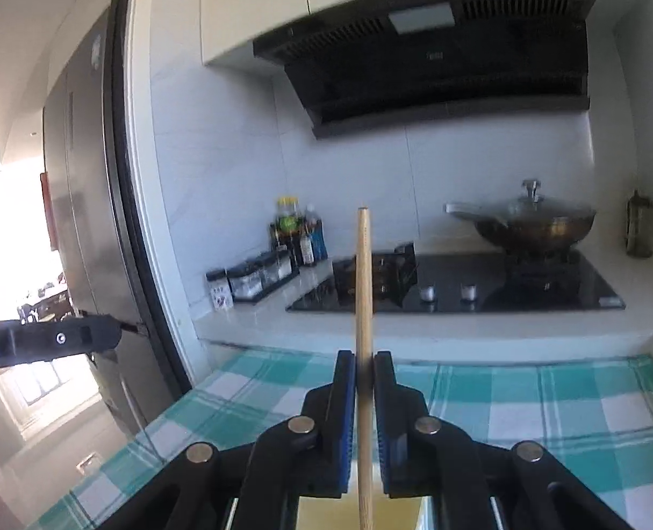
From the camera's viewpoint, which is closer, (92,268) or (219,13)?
(219,13)

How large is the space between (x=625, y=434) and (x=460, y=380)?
0.937 feet

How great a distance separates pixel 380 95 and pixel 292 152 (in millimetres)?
444

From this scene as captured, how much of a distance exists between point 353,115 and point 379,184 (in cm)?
25.5

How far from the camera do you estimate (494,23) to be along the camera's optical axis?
597 mm

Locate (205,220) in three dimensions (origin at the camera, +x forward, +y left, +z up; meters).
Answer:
(0.883, 0.344, 0.125)

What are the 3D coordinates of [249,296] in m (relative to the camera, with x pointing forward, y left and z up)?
(0.887, 0.211, -0.086)

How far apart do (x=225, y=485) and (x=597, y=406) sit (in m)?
0.501

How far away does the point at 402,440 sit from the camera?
0.237ft

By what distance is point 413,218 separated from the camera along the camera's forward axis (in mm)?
1075

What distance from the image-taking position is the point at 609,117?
2.167ft

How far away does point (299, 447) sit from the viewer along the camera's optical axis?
0.070 m

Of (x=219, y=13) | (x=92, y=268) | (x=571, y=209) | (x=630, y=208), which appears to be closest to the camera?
(x=571, y=209)

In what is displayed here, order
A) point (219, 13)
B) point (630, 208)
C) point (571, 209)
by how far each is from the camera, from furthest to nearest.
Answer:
point (219, 13) → point (630, 208) → point (571, 209)

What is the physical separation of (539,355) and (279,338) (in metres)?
0.513

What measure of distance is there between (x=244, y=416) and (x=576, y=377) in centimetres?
54.9

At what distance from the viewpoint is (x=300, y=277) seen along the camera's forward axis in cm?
104.9

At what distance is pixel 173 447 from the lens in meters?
0.439

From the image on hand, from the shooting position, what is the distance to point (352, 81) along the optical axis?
86.2cm

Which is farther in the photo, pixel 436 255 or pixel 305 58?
pixel 436 255

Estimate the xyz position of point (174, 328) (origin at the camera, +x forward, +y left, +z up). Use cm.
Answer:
(78.2, 39.7, -16.1)

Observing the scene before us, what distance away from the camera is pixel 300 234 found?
1139 mm

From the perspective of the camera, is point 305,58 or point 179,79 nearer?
point 179,79
